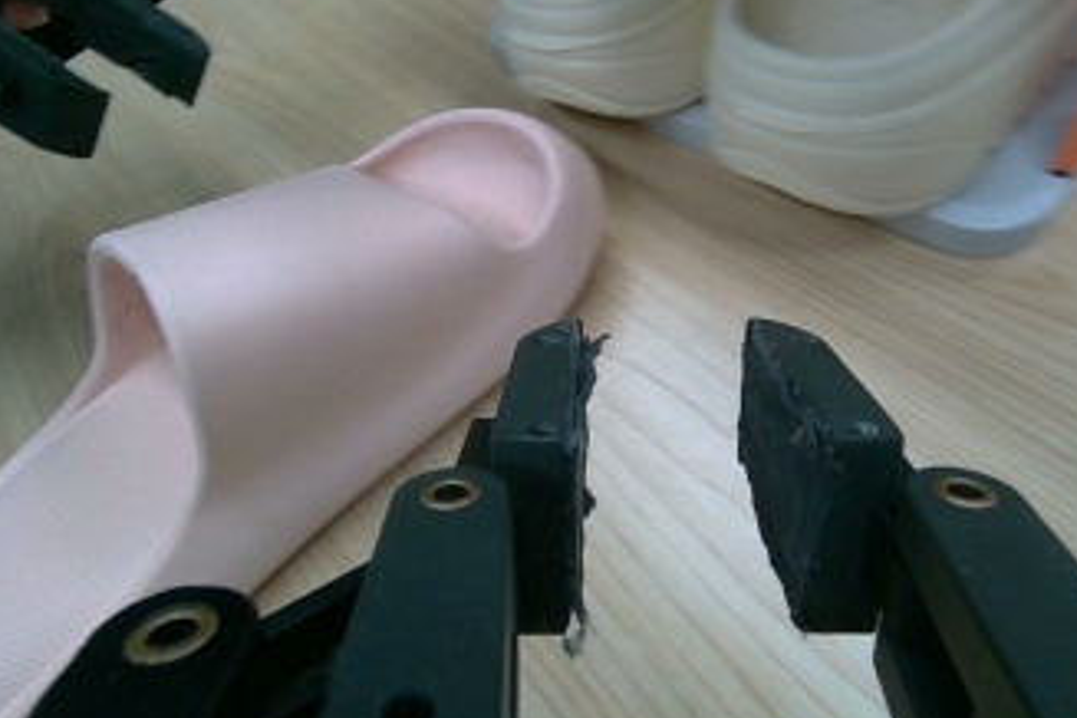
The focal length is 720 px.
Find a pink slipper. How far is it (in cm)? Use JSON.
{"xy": [314, 307], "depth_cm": 18.4}
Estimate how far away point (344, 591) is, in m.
0.067
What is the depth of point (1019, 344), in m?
0.196
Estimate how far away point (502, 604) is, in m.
0.057
